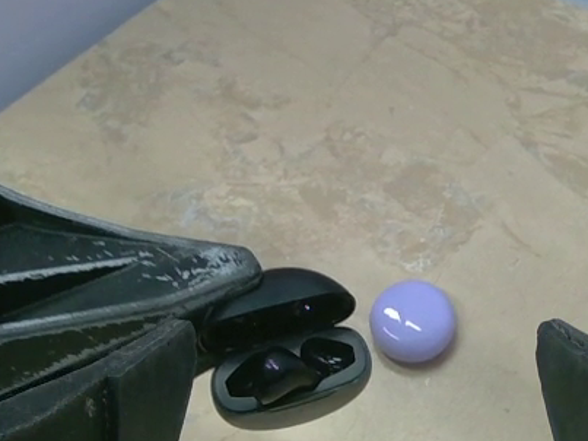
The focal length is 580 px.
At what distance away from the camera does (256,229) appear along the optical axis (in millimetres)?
402

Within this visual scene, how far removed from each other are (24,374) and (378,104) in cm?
35.4

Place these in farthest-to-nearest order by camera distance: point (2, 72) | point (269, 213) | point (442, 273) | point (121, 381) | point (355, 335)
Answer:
point (2, 72)
point (269, 213)
point (442, 273)
point (355, 335)
point (121, 381)

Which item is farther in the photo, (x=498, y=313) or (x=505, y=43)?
(x=505, y=43)

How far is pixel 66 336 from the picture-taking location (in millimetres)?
148

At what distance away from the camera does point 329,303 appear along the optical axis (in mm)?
171

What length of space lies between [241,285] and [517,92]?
1.124ft

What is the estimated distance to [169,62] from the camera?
0.53m

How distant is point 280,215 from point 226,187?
5.0 centimetres

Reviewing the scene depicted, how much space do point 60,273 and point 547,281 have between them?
278mm

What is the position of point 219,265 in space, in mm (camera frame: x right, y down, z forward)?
(-21, 13, 169)

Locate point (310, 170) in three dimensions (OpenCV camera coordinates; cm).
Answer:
(1.3, -3.6, 42.4)

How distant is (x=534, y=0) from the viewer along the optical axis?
1.600 ft

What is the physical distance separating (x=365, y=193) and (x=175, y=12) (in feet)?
0.95

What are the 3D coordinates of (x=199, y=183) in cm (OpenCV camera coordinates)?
(-6.8, -2.6, 43.8)

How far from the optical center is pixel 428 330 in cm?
31.1

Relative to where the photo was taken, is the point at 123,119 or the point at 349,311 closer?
the point at 349,311

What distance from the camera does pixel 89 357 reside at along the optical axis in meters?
0.15

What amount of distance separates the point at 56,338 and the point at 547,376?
0.399 feet

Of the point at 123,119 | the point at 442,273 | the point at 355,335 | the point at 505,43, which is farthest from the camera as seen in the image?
the point at 123,119

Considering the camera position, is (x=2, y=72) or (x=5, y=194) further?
(x=2, y=72)

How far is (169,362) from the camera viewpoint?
0.13 m

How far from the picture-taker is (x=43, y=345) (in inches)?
5.74
